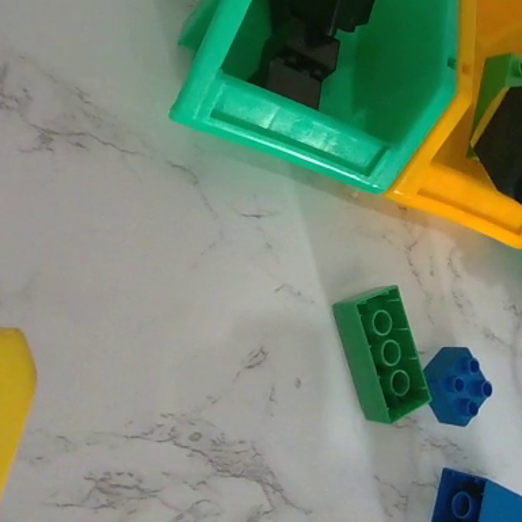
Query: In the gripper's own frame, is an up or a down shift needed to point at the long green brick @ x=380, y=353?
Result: Shift down.
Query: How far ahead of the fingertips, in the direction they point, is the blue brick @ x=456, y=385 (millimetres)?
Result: 139 millimetres along the approach axis.
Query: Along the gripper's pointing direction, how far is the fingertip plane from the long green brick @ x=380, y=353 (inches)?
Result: About 5.1 inches along the axis.
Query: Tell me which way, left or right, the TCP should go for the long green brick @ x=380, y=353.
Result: Right, as far as I can tell.
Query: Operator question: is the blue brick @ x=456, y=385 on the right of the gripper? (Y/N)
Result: Y
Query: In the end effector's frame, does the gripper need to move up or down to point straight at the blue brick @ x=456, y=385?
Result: It's down.
